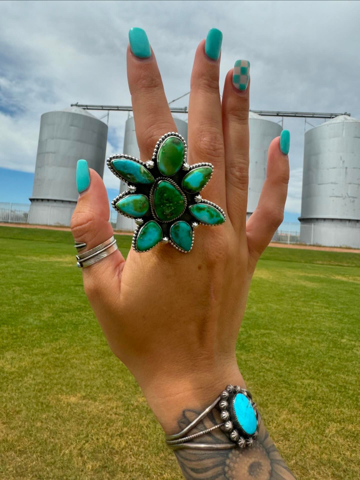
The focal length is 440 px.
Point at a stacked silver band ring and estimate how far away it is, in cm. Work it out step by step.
Position in the image: (96, 253)
Endpoints: (76, 264), (116, 243)
Span in the image = √((116 − 76)² + (264 − 243)²) = 45 px
Physical span ≈ 2.5 cm
Depth = focal length × physical span / span in the image = 440 × 2.5 / 45 = 24.4 cm
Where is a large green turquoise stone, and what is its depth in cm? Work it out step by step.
Position in the image: (133, 171)
Endpoints: (112, 161), (153, 180)
Span in the image = √((153 − 112)² + (180 − 161)²) = 45 px
Physical span ≈ 2.2 cm
Depth = focal length × physical span / span in the image = 440 × 2.2 / 45 = 21.5 cm
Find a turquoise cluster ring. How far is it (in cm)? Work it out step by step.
Position in the image: (165, 195)
Endpoints: (156, 143), (188, 251)
Span in the image = √((188 − 156)² + (251 − 143)²) = 113 px
Physical span ≈ 5.8 cm
Depth = focal length × physical span / span in the image = 440 × 5.8 / 113 = 22.6 cm
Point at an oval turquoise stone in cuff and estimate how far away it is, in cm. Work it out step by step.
Position in the image: (245, 414)
Endpoints: (238, 393), (252, 434)
Span in the image = √((252 − 238)² + (434 − 393)²) = 43 px
Physical span ≈ 2.3 cm
Depth = focal length × physical span / span in the image = 440 × 2.3 / 43 = 23.5 cm
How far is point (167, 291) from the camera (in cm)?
23.5
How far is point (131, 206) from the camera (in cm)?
22.0
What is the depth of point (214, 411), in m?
0.23
